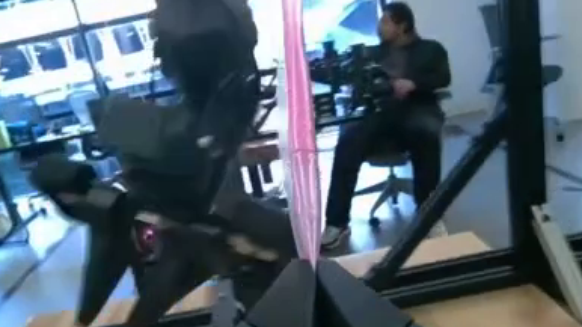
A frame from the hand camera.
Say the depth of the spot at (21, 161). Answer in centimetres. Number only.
392.8
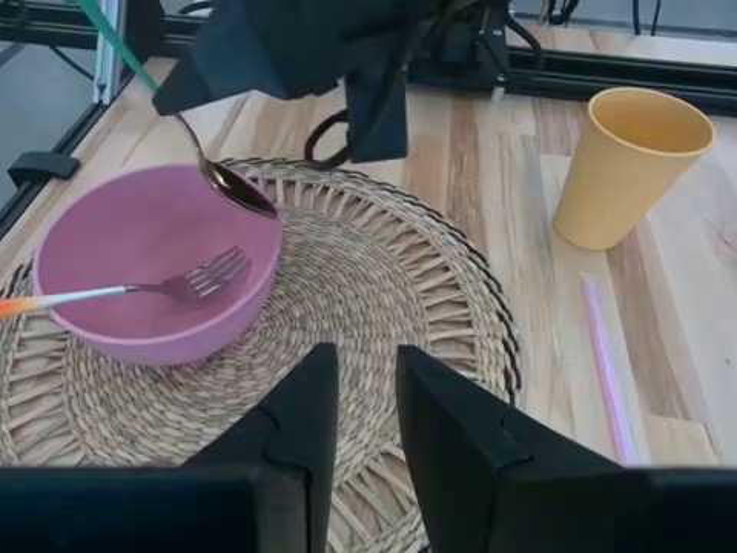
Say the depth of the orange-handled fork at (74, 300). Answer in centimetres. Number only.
26.8
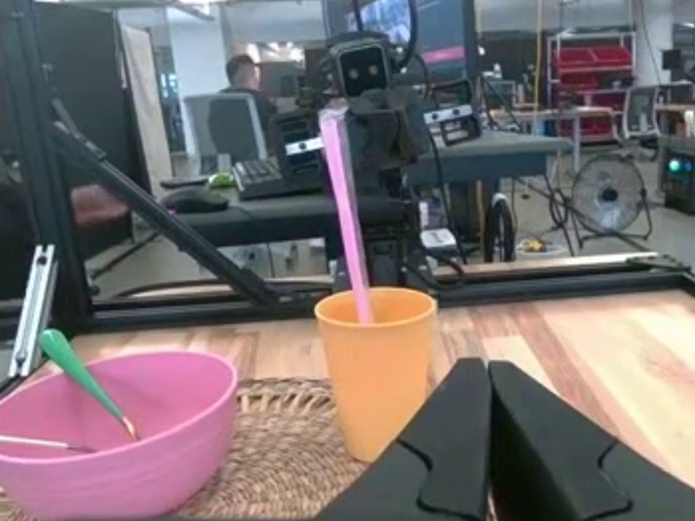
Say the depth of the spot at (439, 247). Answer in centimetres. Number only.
80.8
